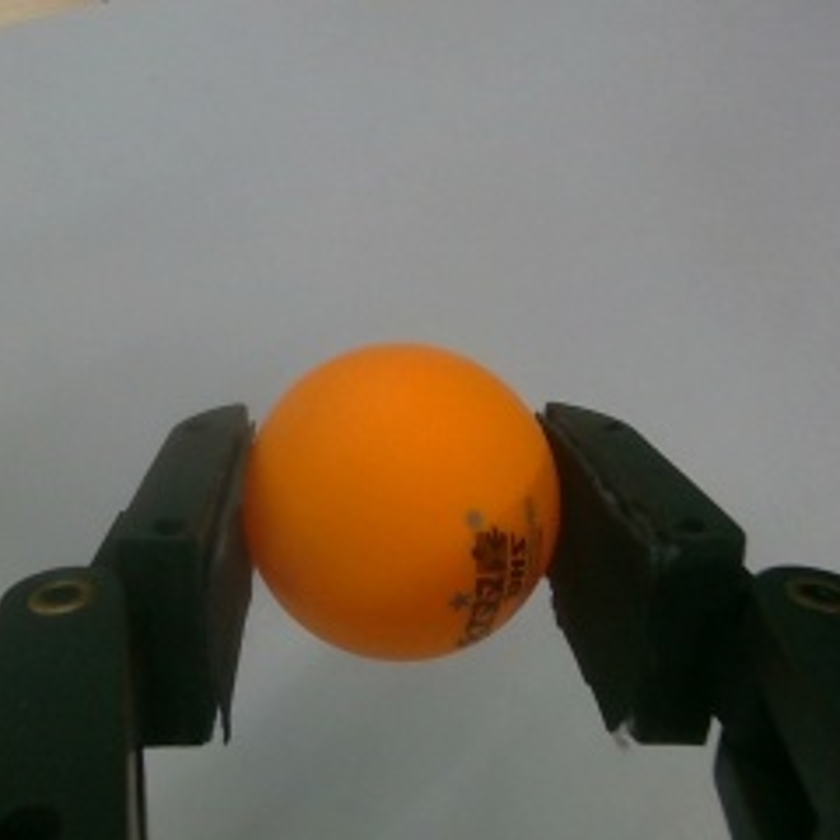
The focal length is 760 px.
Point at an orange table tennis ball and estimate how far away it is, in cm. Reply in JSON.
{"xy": [400, 481], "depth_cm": 6.9}
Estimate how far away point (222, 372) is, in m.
0.23
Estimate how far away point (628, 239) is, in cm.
29.8
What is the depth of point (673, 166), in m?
0.33
